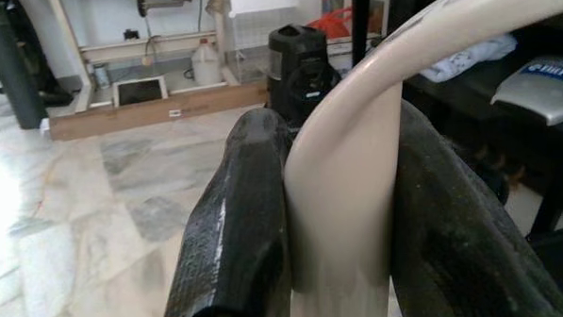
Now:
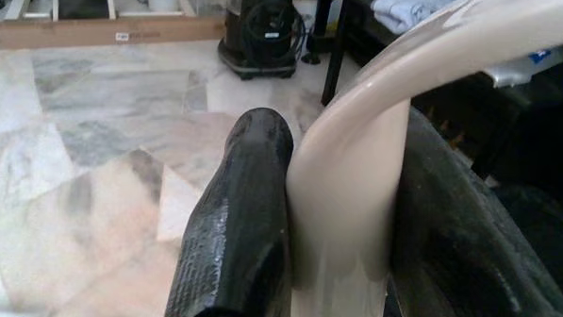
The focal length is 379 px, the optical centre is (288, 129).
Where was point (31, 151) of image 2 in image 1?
[106, 232]
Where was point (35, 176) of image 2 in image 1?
[111, 256]
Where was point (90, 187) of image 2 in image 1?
[160, 262]
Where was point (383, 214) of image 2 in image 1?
on the gripper
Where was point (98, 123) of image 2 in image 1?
[162, 198]
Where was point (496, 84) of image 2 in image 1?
[550, 122]
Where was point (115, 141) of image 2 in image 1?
[179, 214]
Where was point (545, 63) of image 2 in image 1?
out of view
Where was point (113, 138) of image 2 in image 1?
[177, 211]
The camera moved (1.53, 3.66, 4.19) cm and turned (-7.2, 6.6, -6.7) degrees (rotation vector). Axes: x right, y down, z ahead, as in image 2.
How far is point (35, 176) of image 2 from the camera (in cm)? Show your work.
Same point in image 1: (111, 256)
Lens distortion: small
Without the rotation = (111, 256) rotated by (7.2, -6.6, 6.7) degrees = (50, 187)
Parallax in x = 50 - 35 = 15 px
Pixels from centre = 50 - 288 = -238 px
Depth = (focal length * move right - pixels from centre * move ahead) / parallax = (379 * 1.53 - (-238) * 4.19) / 15 = (579.87 - (-997.22)) / 15 = 1577.09 / 15 = 105.1 cm
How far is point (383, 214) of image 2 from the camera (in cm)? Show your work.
Same point in image 1: it moves with the camera, so can't triangulate
Depth by eye: about 6.5 cm
